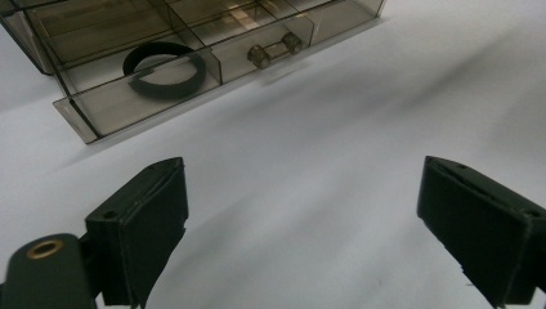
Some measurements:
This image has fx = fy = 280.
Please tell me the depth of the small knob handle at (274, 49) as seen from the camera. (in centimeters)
17.0

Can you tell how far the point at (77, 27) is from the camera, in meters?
0.161

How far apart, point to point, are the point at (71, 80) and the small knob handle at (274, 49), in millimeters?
125

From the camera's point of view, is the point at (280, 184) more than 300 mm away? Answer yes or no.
no

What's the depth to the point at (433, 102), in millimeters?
177

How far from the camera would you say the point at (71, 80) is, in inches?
6.6

